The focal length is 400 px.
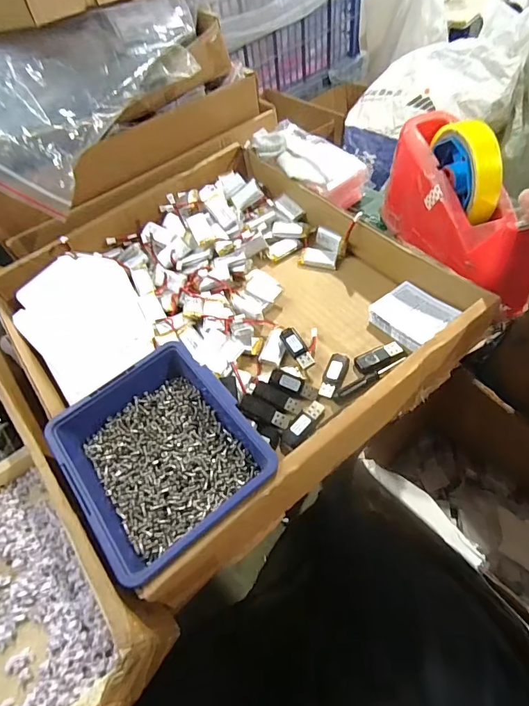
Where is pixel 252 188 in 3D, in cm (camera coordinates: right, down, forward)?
(-1.4, -19.6, 48.1)

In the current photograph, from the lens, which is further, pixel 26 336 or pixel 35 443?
pixel 26 336

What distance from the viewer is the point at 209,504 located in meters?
0.288

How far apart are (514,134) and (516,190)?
136mm

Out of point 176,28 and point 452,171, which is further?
point 176,28

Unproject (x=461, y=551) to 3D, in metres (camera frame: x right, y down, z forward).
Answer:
(0.297, 0.300, 0.605)

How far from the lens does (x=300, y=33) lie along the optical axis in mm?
1314

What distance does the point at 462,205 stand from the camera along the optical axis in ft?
1.196

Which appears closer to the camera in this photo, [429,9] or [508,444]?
[508,444]

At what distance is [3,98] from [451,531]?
2.598 ft

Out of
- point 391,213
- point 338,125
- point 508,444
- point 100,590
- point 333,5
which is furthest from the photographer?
point 333,5

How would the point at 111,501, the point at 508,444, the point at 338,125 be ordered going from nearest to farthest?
the point at 111,501 → the point at 508,444 → the point at 338,125

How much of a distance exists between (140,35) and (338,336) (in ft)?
1.279

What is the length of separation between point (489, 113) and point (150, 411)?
113.8cm

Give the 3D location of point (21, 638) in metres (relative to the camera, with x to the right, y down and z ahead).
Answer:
(-0.167, 0.196, 0.277)

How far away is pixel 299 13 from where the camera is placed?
125.8 cm

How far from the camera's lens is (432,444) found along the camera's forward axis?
0.988 meters

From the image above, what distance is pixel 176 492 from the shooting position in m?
0.300

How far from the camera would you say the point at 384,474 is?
683 millimetres

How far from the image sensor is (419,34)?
1288 millimetres

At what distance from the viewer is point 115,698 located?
0.230m

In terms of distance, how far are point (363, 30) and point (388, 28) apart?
11.3cm

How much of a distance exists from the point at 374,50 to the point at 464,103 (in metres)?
0.935
